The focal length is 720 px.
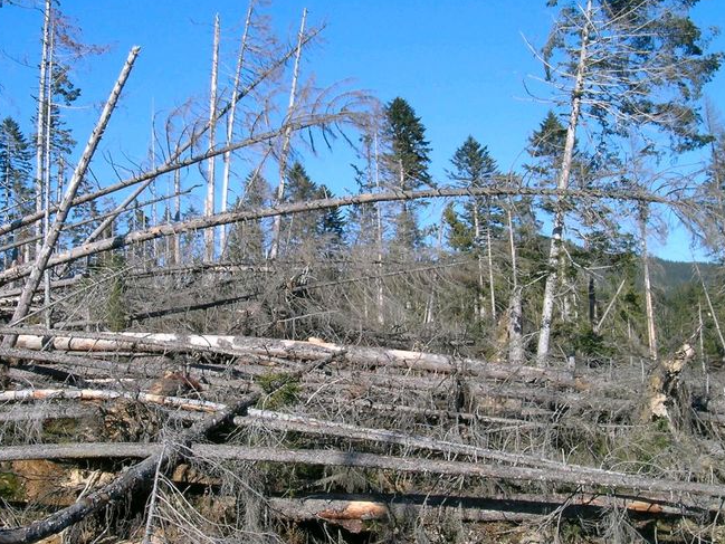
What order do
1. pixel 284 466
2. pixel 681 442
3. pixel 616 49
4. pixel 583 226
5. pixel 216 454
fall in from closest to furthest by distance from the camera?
pixel 216 454
pixel 284 466
pixel 681 442
pixel 583 226
pixel 616 49

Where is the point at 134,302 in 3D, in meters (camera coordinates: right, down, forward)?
(-2.66, 0.35, 8.18)

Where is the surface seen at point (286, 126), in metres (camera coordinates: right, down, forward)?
(-0.87, -1.65, 8.03)

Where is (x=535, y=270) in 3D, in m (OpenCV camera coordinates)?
(2.87, -0.02, 12.20)

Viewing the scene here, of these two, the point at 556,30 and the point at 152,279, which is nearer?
the point at 152,279

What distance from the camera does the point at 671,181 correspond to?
7644 millimetres

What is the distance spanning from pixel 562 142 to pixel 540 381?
7.51 metres

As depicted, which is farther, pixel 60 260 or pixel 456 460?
pixel 60 260

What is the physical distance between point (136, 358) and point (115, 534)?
1924 millimetres

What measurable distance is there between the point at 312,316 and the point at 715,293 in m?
26.5

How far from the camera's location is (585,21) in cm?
1426

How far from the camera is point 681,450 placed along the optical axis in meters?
7.08

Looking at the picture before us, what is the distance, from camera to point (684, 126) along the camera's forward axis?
1349 cm

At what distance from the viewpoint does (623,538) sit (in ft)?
21.4

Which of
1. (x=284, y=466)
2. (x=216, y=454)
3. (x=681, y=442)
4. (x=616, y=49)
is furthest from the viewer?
(x=616, y=49)

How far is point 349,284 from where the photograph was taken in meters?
8.58

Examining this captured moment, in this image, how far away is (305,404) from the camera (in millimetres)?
6635

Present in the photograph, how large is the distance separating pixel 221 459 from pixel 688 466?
14.5 ft

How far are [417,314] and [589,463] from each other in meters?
2.65

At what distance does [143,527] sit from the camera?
5370mm

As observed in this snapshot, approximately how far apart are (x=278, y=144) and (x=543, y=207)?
3.34 meters

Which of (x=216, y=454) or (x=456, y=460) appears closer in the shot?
(x=216, y=454)

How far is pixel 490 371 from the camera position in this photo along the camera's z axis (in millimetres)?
7545
